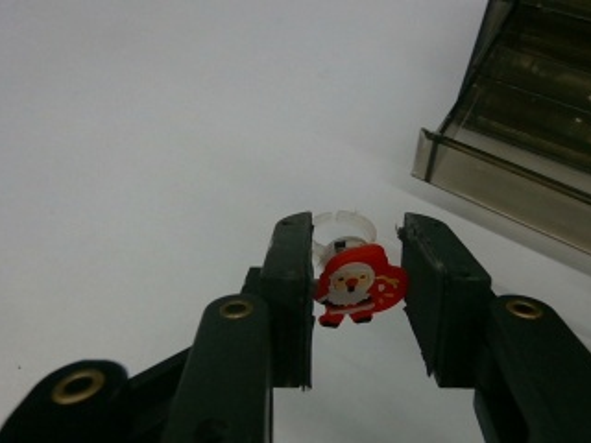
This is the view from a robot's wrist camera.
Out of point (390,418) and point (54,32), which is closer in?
point (390,418)
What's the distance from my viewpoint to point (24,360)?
17.3 cm
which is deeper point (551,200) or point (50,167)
point (50,167)
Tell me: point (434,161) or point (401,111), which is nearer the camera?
point (434,161)
